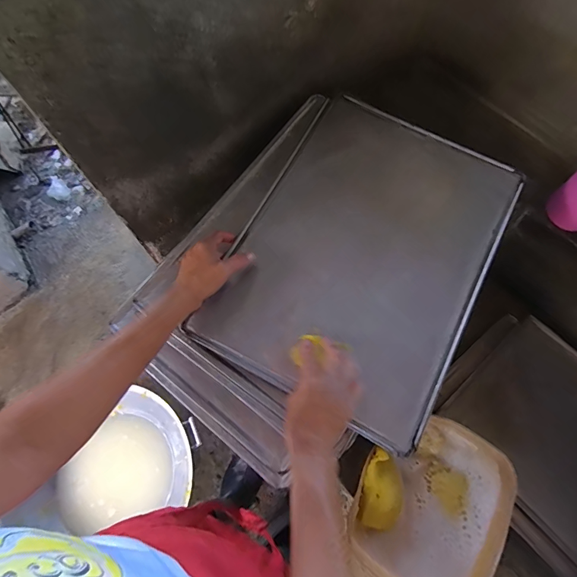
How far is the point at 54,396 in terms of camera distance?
0.355 m

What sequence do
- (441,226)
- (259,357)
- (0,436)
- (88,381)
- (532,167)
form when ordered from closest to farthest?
(0,436) → (88,381) → (259,357) → (441,226) → (532,167)

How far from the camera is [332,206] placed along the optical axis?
0.558 meters

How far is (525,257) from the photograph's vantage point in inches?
28.41

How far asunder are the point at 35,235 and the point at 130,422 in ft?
2.892

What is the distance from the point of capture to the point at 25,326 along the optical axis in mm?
1358

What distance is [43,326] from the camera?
1371mm

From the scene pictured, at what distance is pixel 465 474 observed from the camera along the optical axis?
493mm

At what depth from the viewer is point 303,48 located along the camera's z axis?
1.841 ft

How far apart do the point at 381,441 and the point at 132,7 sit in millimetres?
536

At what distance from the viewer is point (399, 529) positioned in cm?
48.1

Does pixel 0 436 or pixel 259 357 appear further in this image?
pixel 259 357

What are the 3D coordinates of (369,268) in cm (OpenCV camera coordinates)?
(11.4, -2.9, 52.9)

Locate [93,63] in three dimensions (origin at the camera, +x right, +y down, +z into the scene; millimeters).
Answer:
(-198, -228, 383)

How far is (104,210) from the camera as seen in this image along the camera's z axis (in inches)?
61.95

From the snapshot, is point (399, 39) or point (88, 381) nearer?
point (88, 381)

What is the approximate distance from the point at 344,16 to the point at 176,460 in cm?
117.0

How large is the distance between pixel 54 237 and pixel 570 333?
173.0 centimetres

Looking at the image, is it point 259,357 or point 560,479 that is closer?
point 259,357

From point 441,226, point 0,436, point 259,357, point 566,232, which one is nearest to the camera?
point 0,436

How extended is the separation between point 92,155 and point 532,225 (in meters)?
0.710

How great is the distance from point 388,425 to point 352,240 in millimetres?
251

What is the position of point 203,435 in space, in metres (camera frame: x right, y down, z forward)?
(-0.277, 0.481, 1.234)
